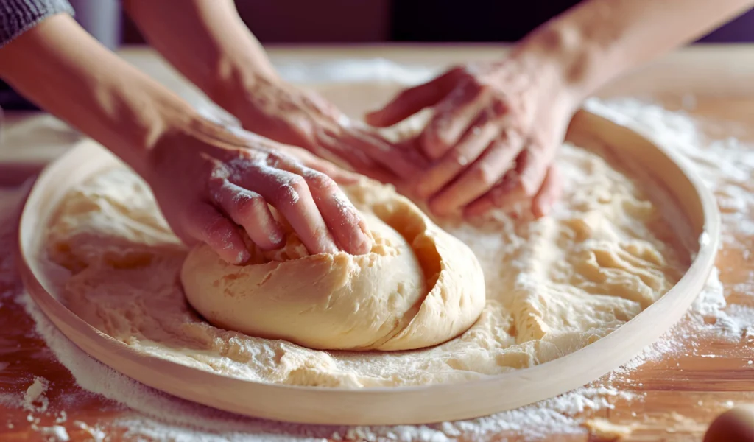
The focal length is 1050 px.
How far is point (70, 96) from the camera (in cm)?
81.1
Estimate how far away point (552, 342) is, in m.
0.70
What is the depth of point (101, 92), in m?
0.81
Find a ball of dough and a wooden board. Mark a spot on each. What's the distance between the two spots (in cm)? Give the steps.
Ball of dough: pixel (348, 286), depth ≈ 71.2 cm
Wooden board: pixel (383, 401), depth ≈ 63.5 cm
Gap in the image plane ≈ 6.9 cm
Depth gap = 71.2 - 63.5 = 7.7 cm
Total distance = sqrt(gap in the image plane^2 + depth gap^2) = sqrt(6.9^2 + 7.7^2) = 10.3 cm
